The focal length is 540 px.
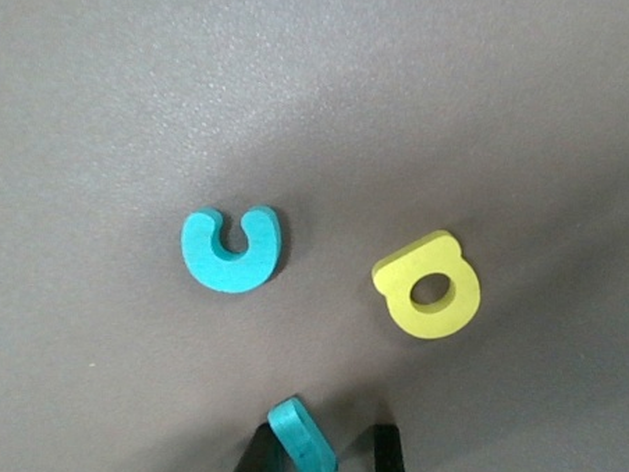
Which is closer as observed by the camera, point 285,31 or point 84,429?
point 285,31

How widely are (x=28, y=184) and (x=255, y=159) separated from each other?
60 mm

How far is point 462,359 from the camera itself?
0.487 ft

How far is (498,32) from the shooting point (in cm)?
13.4

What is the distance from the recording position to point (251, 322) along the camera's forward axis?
15.0 centimetres

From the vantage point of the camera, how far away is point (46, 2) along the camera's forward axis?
0.140m

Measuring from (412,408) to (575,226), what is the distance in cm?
6.8

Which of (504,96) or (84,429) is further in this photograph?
(84,429)

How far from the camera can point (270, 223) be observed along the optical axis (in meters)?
0.138

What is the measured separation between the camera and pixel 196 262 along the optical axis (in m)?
0.141

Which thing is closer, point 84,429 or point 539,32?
point 539,32

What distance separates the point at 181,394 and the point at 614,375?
12.4 cm

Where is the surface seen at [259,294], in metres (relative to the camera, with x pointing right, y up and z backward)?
(-0.015, -0.016, -0.149)

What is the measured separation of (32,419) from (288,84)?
119 millimetres

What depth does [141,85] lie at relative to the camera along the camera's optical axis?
14.2 centimetres

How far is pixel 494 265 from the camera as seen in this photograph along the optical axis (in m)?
0.143

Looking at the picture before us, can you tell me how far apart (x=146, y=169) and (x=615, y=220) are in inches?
4.95

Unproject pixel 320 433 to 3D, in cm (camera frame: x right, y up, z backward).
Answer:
(0.2, -5.7, -15.4)

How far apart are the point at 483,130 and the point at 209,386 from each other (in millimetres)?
103

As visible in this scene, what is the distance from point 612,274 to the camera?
142 millimetres

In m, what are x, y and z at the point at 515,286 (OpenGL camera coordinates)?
(0.055, -0.014, -0.144)
